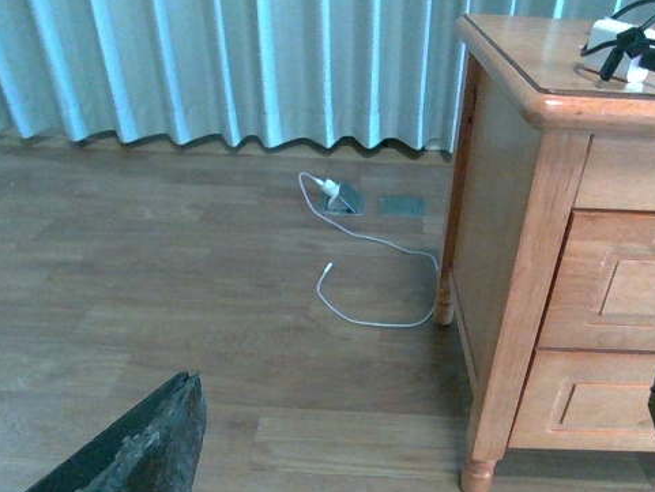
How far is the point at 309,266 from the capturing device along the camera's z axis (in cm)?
118.0

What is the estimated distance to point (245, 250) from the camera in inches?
48.78

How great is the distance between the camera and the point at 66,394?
2.803ft

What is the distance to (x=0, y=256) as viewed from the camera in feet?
3.982

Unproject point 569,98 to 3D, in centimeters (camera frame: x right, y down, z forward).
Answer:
(17.4, -10.6, 38.5)

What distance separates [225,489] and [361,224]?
0.794m

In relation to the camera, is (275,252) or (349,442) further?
(275,252)

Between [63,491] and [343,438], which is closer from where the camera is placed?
[63,491]

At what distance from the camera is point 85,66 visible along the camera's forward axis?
5.553 ft

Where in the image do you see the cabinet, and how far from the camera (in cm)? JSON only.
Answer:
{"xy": [509, 293], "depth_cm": 48.5}

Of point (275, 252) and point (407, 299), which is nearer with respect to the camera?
point (407, 299)

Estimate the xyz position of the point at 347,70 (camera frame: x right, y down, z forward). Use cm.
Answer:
(6.4, -52.5, 166.9)

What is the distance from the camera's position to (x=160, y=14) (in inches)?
61.77

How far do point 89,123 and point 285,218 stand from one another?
82.9cm

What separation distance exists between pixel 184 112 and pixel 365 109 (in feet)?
1.834

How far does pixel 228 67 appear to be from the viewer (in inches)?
64.74

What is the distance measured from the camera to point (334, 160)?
1.758 m

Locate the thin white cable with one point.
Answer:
(366, 237)

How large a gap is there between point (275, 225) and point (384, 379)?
0.591 metres
